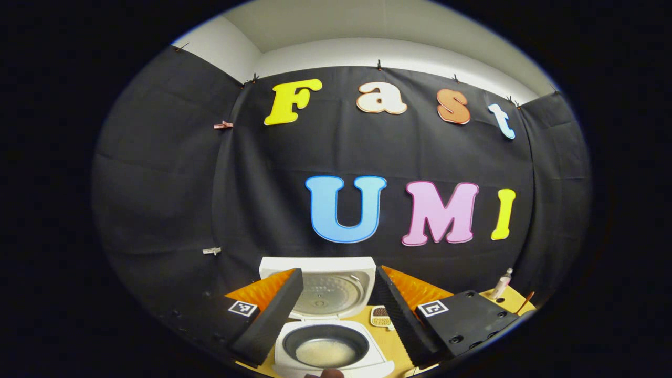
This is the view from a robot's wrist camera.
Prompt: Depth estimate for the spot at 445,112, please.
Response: Approx. 24.5 inches

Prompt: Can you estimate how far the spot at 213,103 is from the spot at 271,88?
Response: Approx. 14.5 inches

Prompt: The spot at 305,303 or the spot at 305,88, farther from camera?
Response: The spot at 305,88

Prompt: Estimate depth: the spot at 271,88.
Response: Approx. 31.1 inches

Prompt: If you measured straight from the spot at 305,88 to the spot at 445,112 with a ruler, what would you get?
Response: Approx. 29.7 inches

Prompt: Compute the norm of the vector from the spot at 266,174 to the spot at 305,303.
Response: Approx. 24.5 inches

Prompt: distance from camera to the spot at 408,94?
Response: Approx. 26.3 inches

